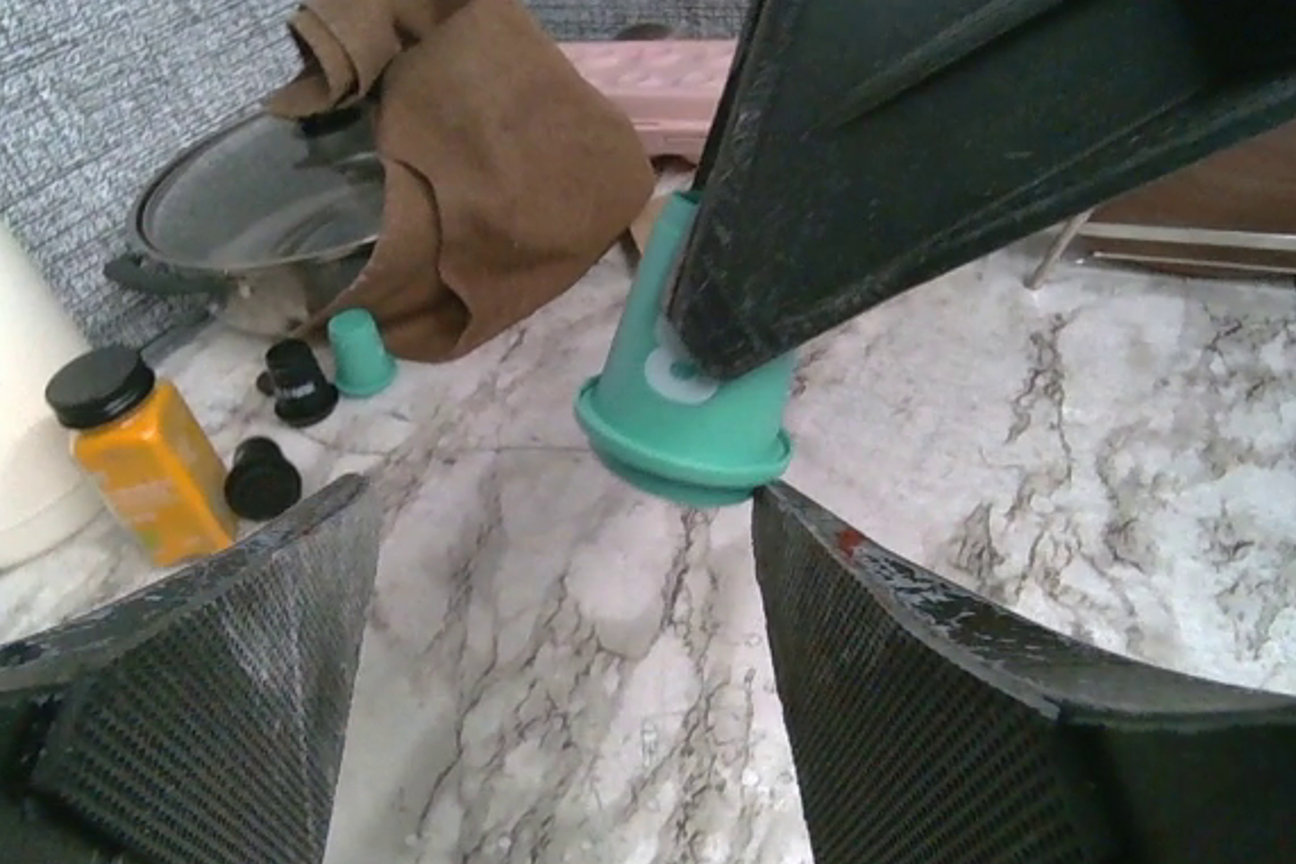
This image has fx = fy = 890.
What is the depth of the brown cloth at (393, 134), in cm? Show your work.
True size: about 21.5 cm
Edges: (291, 25), (548, 300)
Size in pixels = sqrt((548 - 291)^2 + (300 - 25)^2) = 376 px
Depth = focal length * true size / size in pixels = 890 * 21.5 / 376 = 50.9 cm
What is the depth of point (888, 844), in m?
0.084
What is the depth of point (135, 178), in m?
0.614
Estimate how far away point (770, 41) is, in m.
0.108
